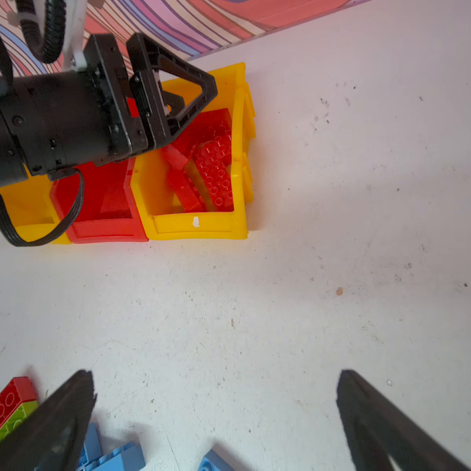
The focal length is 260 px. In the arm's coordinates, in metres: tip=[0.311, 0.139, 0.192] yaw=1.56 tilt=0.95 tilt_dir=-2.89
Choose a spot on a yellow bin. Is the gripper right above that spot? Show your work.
Yellow bin: at (168, 223)
Where the gripper would land: (275, 372)
Gap right in the image ≈ -0.099 m
Gap up in the image ≈ 0.143 m
Image right, in the arm's axes = (cos(yaw), sin(yaw)) = (cos(1.56), sin(1.56)) = (0.011, 1.000)
Image up, in the arm's axes = (-sin(yaw), cos(yaw)) = (-1.000, 0.011)
Move = gap right * image right + gap up * image up = -0.099 * (0.011, 1.000) + 0.143 * (-1.000, 0.011) = (-0.144, -0.097) m
Target = tip + move = (0.311, 0.139) + (-0.144, -0.097) = (0.167, 0.042) m
Distance to move = sqrt((-0.144)^2 + (-0.097)^2) = 0.174 m
Lined up (within 0.02 m)? 0.174 >= 0.02, so no
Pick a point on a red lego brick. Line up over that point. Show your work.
Red lego brick: at (19, 391)
Where the gripper would land: (275, 372)
Gap right in the image ≈ -0.297 m
Gap up in the image ≈ -0.018 m
Image right, in the arm's axes = (cos(yaw), sin(yaw)) = (cos(1.56), sin(1.56)) = (0.011, 1.000)
Image up, in the arm's axes = (-sin(yaw), cos(yaw)) = (-1.000, 0.011)
Move = gap right * image right + gap up * image up = -0.297 * (0.011, 1.000) + (-0.018) * (-1.000, 0.011) = (0.015, -0.297) m
Target = tip + move = (0.311, 0.139) + (0.015, -0.297) = (0.326, -0.158) m
Distance to move = sqrt(0.015^2 + (-0.297)^2) = 0.297 m
Lined up already (within 0.02 m)? 0.297 >= 0.02, so no
